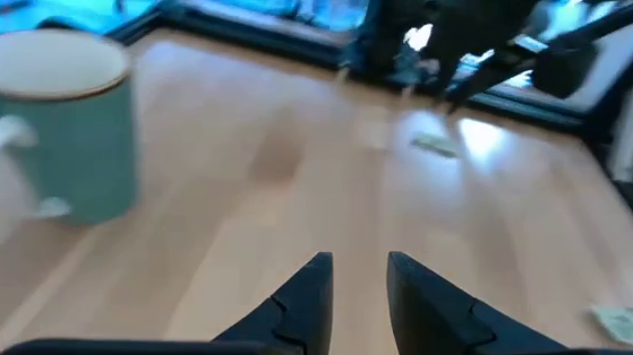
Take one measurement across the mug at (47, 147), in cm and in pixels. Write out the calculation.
Physical size ≈ 13.1 cm
Edges: (45, 29), (49, 216)
Size in pixels = sqrt((49 - 45)^2 + (216 - 29)^2) = 187 px
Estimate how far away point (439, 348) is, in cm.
6.6
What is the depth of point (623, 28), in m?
0.524
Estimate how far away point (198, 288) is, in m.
0.271
